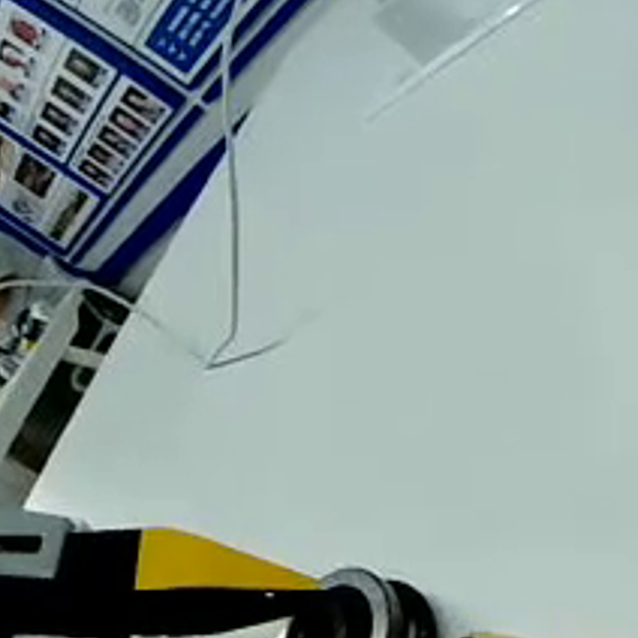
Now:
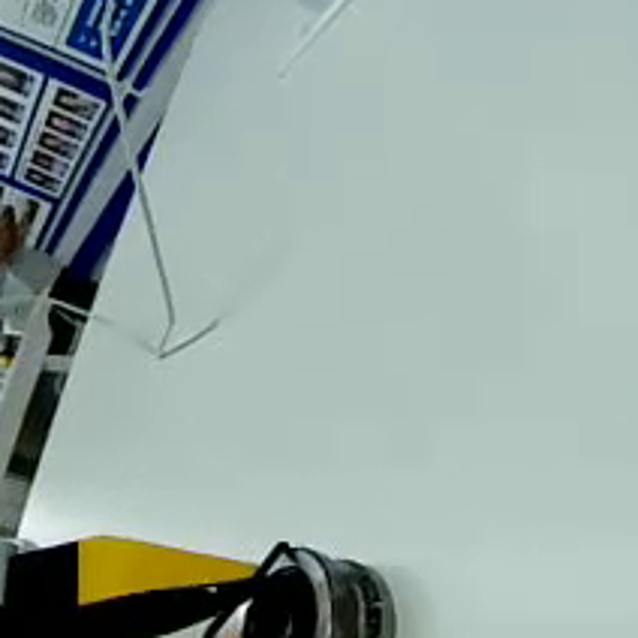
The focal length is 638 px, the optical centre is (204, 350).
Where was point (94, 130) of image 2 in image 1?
[155, 135]
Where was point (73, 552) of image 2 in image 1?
[134, 538]
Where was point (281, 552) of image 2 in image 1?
[342, 569]
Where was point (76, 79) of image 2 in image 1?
[148, 81]
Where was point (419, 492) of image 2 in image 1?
[478, 535]
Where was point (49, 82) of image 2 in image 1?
[121, 79]
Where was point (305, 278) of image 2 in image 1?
[380, 317]
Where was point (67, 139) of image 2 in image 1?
[127, 138]
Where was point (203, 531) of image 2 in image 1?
[237, 543]
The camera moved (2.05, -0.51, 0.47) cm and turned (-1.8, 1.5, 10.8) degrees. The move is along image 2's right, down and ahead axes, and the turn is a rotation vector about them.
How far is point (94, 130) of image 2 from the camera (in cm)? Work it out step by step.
Same point in image 1: (155, 135)
Lens distortion: too large to triangulate
Depth by eye: about 292.8 cm
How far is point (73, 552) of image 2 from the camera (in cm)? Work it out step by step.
Same point in image 1: (134, 538)
Lens distortion: too large to triangulate
Depth by eye: about 15.7 cm
